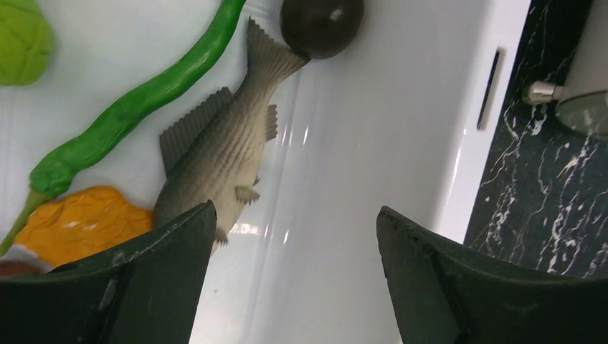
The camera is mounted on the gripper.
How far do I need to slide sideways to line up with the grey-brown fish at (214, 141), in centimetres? Probably 6cm left.
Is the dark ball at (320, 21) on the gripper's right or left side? Going by the photo, right.
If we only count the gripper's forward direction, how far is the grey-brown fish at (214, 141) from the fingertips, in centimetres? 8cm from the fingertips.
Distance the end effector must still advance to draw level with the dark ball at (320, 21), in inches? I'd say 5in.
